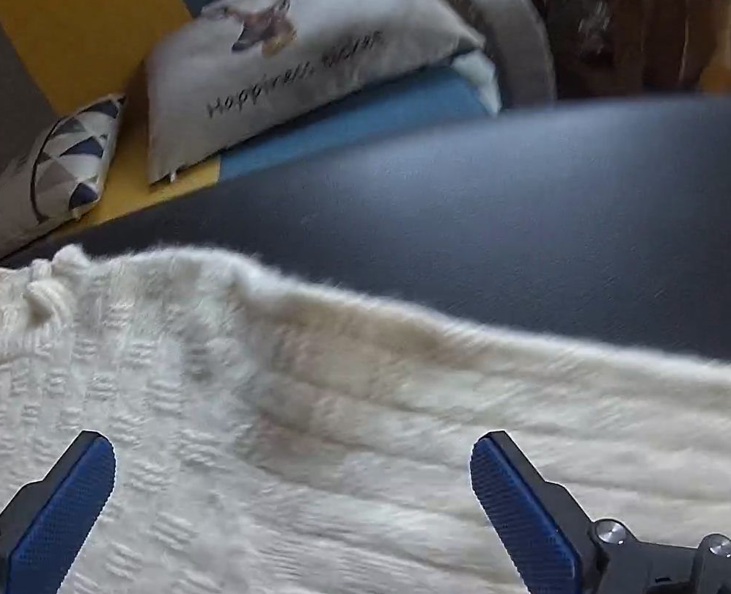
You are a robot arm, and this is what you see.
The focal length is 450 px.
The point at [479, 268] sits 16 cm from the camera.
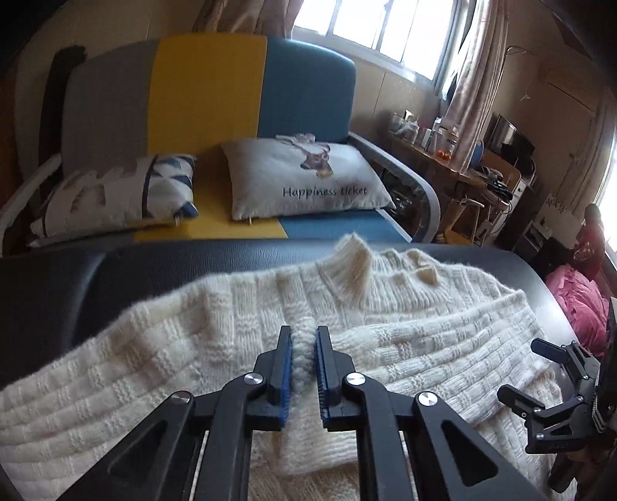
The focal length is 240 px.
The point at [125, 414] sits 9 cm from the camera.
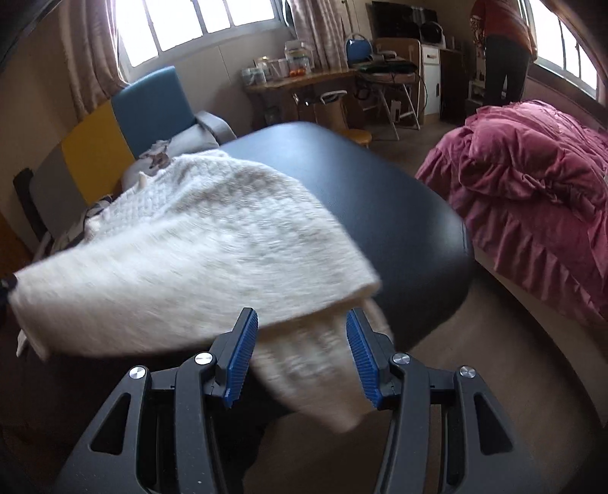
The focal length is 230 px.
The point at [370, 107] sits 141 cm from the camera.
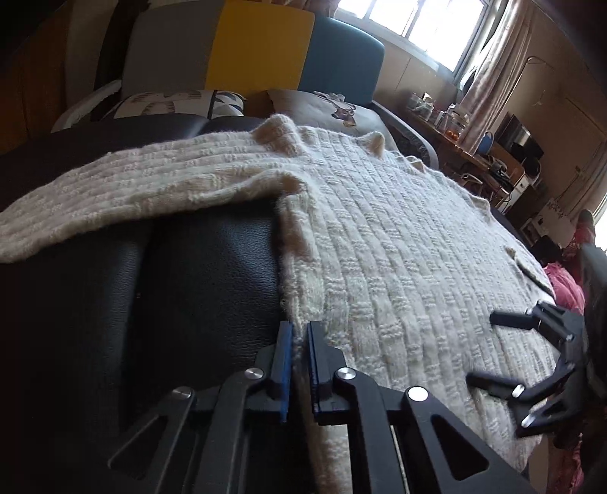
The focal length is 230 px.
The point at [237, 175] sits 18 cm from the camera.
